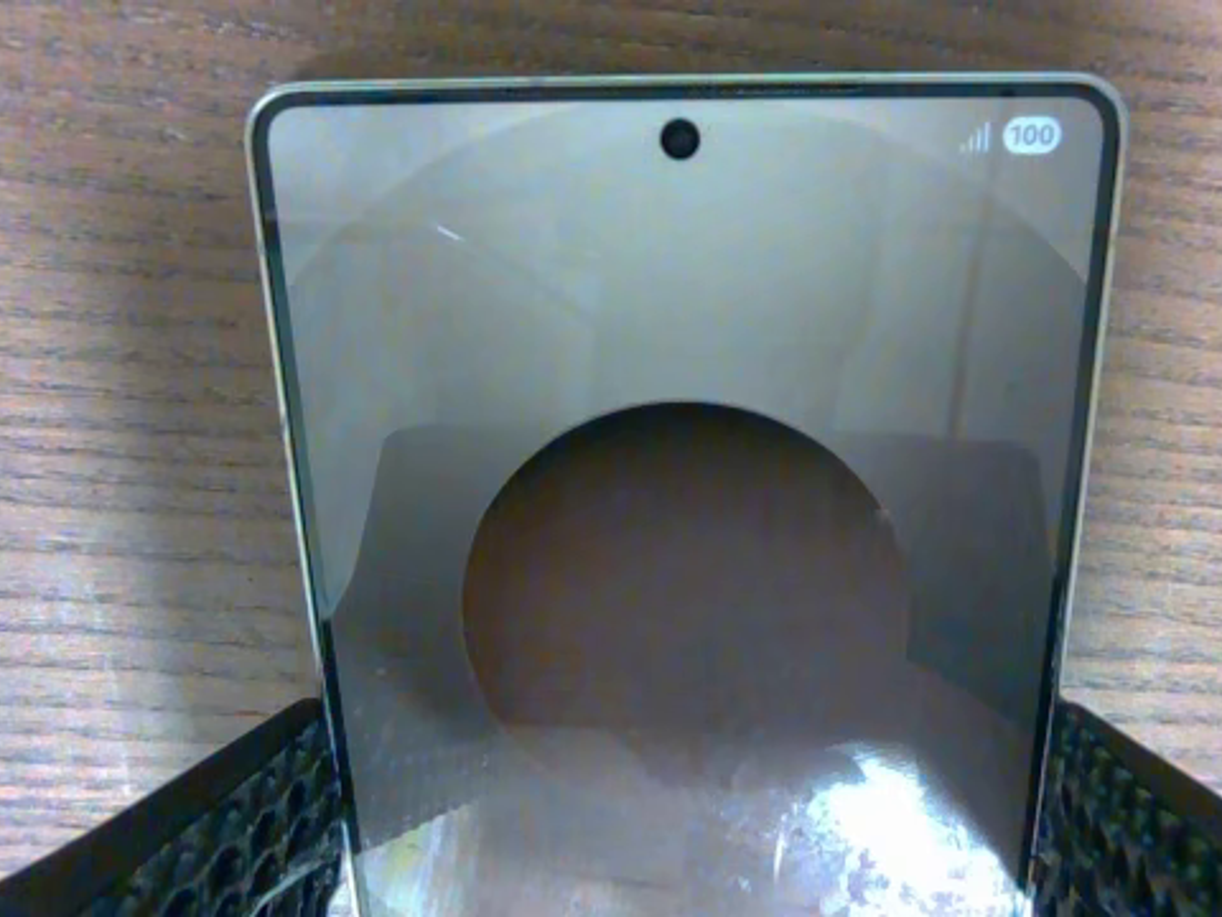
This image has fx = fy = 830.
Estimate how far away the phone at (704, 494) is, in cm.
8.8
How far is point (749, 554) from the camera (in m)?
0.09
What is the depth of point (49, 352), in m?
0.08
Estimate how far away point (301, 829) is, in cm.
8.8
